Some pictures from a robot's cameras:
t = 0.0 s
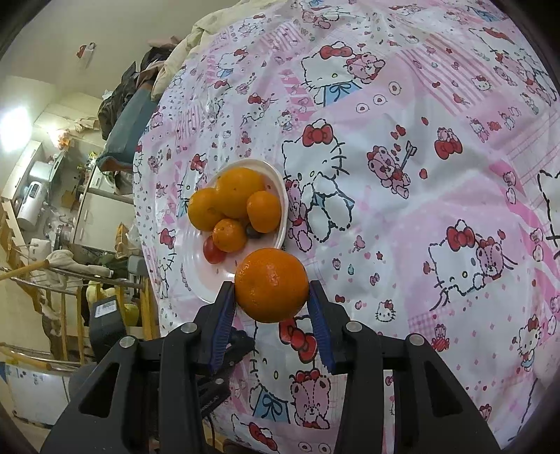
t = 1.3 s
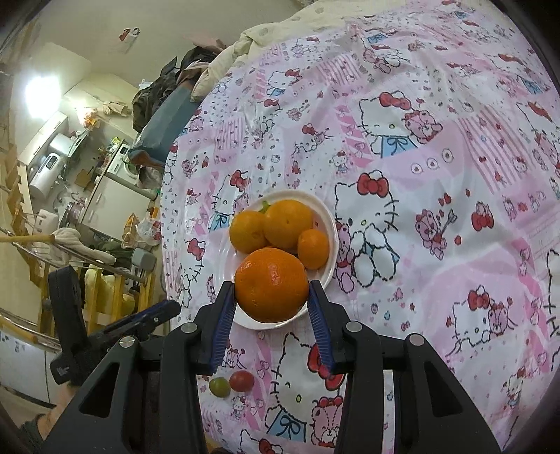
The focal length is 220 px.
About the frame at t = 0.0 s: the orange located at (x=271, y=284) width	1.6 inches
